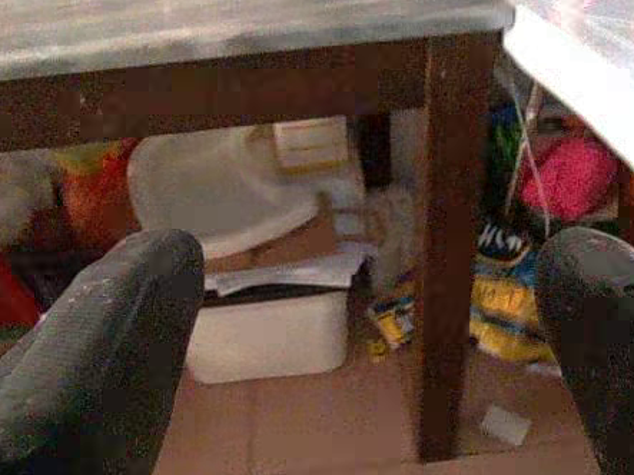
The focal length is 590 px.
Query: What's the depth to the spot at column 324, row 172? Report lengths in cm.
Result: about 100.0 centimeters
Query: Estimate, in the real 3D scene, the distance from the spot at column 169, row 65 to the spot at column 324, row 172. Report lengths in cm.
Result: about 55.6 centimeters
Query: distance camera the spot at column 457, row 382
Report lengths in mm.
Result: about 752 millimeters
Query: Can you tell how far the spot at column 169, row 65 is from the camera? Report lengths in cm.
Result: about 46.0 centimeters
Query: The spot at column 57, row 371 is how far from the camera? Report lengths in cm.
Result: about 6.3 centimeters
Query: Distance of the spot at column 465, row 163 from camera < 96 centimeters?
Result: yes
